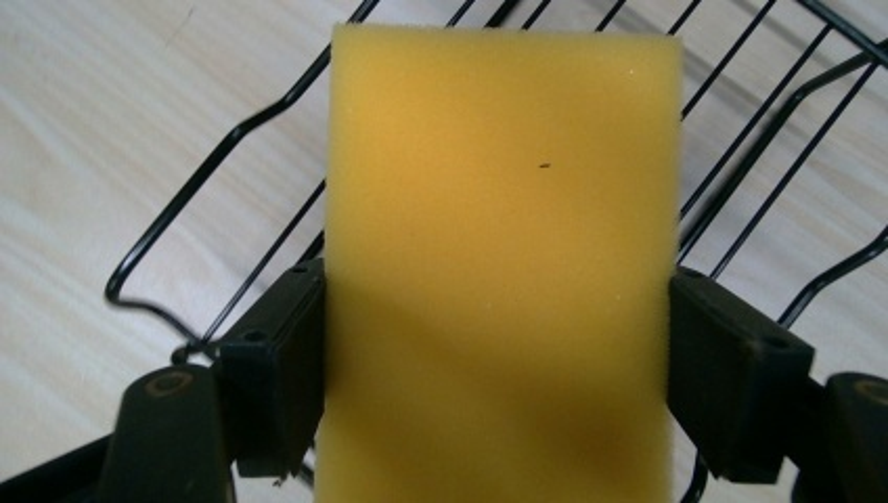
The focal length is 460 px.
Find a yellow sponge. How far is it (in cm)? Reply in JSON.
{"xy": [503, 177], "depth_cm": 7.5}
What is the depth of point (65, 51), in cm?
17.6
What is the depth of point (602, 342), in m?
0.075
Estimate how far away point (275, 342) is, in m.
0.061
